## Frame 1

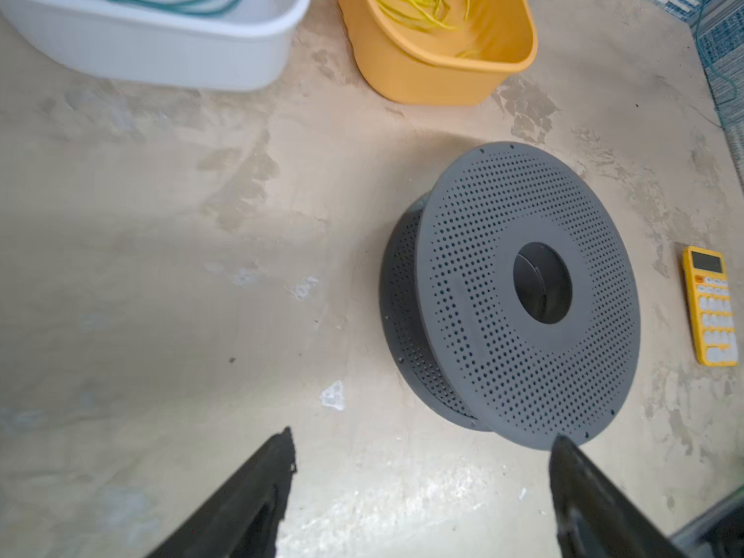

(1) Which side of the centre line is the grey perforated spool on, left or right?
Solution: right
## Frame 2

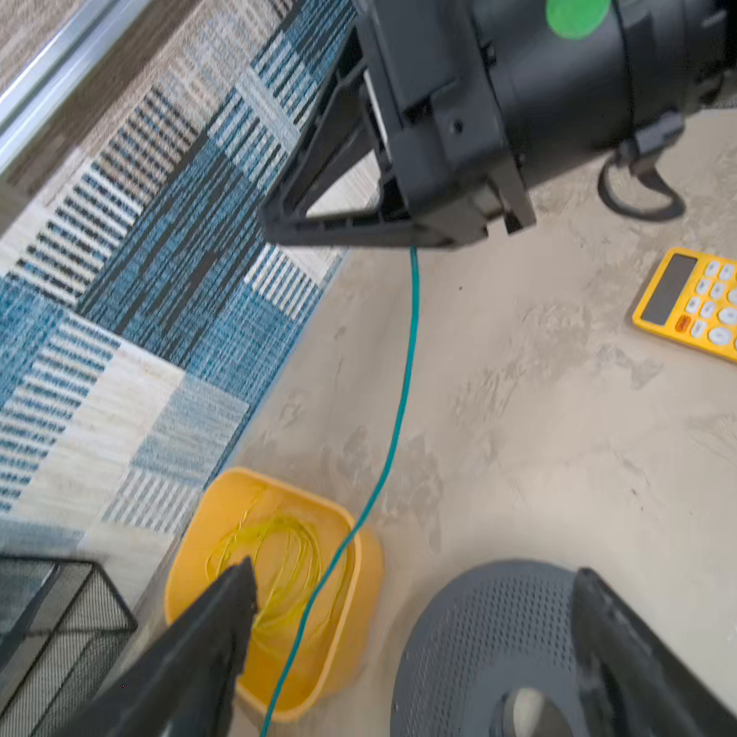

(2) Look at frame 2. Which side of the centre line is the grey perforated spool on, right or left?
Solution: right
